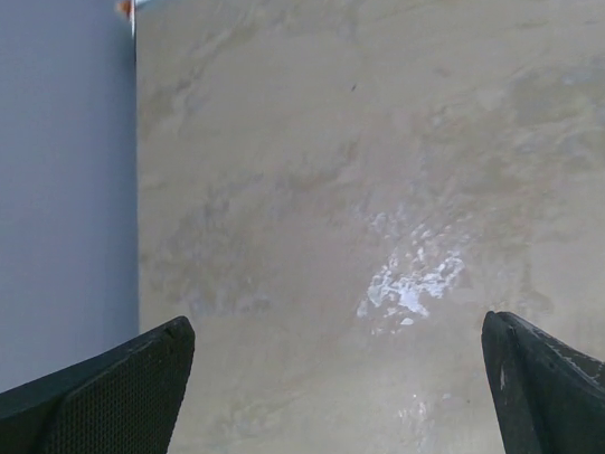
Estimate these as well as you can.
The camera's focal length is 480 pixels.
- Is pixel 290,188 less than 70 centimetres out from the lens?
- Yes
- What is the distance between the camera and pixel 171,79? Answer in a sentence.
- The z-distance from the camera to pixel 171,79 is 47.3 centimetres.
- More than 20 centimetres between the camera and pixel 210,336?
- Yes
- How far does the camera sit from pixel 92,170? Answer in a sentence.
- In camera coordinates, pixel 92,170 has a depth of 45.1 centimetres.
- Could you tell me how far apart pixel 290,188 and pixel 151,175 really are? Answer in a sentence.
- distance from pixel 290,188 to pixel 151,175 is roughly 14.2 centimetres
- Need depth of pixel 22,63 from the camera. Answer in a sentence.
- The depth of pixel 22,63 is 42.3 centimetres.
